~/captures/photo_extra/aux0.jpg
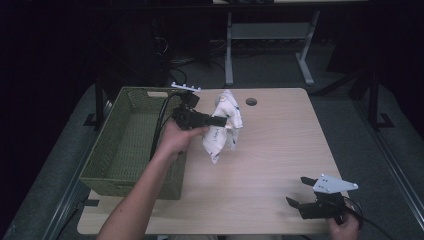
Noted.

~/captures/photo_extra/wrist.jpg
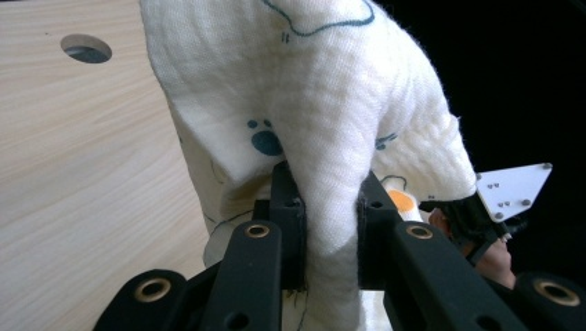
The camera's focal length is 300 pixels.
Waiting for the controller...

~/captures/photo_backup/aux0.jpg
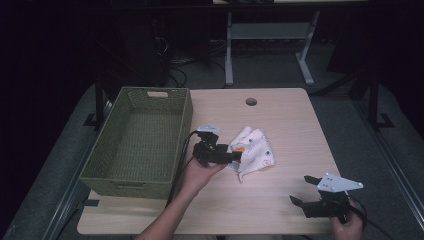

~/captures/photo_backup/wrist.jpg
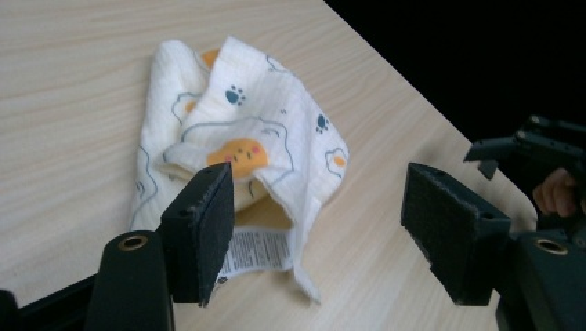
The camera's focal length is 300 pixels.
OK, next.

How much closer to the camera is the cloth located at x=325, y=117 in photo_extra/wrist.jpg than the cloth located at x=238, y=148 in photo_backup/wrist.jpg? 9.2 cm.
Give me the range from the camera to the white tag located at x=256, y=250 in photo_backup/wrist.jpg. 17.8 cm.
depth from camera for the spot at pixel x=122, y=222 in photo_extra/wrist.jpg 26.8 cm.
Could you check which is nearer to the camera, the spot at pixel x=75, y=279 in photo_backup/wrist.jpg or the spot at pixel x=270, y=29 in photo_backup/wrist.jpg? The spot at pixel x=75, y=279 in photo_backup/wrist.jpg.
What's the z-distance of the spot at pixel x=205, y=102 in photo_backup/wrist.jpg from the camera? 20.1 cm.
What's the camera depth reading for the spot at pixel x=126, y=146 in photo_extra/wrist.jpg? 31.0 cm.
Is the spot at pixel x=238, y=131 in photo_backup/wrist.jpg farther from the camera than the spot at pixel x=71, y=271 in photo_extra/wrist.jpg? No.
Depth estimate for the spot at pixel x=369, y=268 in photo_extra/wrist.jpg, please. 8.2 cm.
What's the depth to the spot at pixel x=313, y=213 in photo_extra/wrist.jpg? 8.4 cm.
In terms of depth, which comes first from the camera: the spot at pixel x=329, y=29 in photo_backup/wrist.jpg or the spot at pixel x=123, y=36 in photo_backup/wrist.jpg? The spot at pixel x=123, y=36 in photo_backup/wrist.jpg.
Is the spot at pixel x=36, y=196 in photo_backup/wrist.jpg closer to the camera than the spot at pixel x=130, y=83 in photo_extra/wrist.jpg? Yes.
